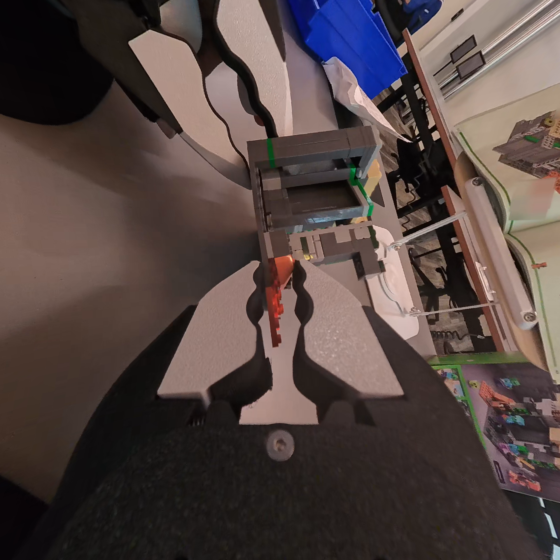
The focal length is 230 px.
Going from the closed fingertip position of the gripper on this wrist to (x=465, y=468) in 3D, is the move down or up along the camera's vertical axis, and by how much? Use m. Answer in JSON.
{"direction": "down", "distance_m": 0.048}

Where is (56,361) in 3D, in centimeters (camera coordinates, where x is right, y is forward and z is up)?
(-13.0, 13.7, -4.7)

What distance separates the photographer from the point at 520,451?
1.173ft

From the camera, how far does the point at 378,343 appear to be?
0.255 feet

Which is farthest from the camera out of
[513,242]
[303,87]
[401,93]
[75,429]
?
[401,93]

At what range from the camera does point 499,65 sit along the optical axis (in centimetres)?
360.9

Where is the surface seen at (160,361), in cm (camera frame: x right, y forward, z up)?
(-3.6, 7.2, -2.5)

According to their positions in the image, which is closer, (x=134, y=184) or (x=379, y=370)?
(x=379, y=370)

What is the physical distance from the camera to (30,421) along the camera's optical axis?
124 millimetres

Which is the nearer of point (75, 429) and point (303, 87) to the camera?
point (75, 429)

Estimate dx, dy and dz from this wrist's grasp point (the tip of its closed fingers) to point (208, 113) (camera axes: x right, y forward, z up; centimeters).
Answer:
(-4.2, -0.7, 8.8)

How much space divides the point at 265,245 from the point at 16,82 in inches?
7.37

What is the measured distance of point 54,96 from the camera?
0.527 ft

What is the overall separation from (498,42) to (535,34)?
0.418m

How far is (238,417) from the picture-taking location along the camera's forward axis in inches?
6.76

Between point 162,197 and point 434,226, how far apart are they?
1.387ft

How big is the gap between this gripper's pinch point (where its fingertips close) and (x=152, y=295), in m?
0.106

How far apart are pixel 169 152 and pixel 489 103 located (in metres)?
5.503

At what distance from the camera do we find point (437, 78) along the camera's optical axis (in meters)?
4.054

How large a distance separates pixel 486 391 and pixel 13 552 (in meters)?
0.539

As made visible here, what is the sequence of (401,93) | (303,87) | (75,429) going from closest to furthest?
1. (75,429)
2. (303,87)
3. (401,93)

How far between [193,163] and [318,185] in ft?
0.468

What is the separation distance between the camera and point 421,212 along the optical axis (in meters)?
3.449

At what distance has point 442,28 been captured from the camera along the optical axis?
3743 mm

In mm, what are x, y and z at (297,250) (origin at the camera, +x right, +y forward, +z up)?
(11, 149, 19)

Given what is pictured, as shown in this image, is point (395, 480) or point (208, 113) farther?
point (208, 113)

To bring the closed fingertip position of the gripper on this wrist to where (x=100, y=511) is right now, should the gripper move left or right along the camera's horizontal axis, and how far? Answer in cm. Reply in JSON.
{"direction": "left", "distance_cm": 3.1}
